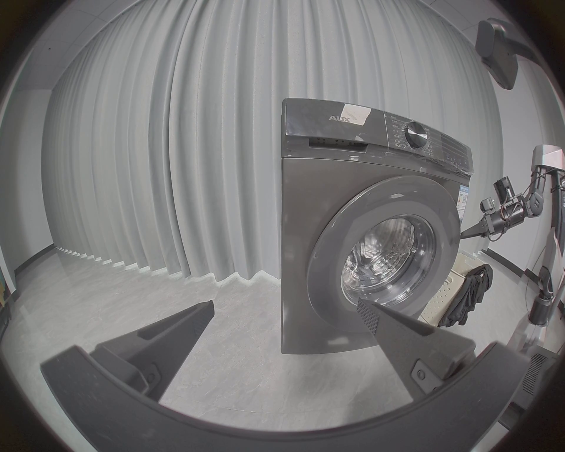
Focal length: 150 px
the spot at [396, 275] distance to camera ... 45.0cm
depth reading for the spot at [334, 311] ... 37.3cm
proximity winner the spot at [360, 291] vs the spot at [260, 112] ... the spot at [360, 291]
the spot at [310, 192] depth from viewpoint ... 30.2cm
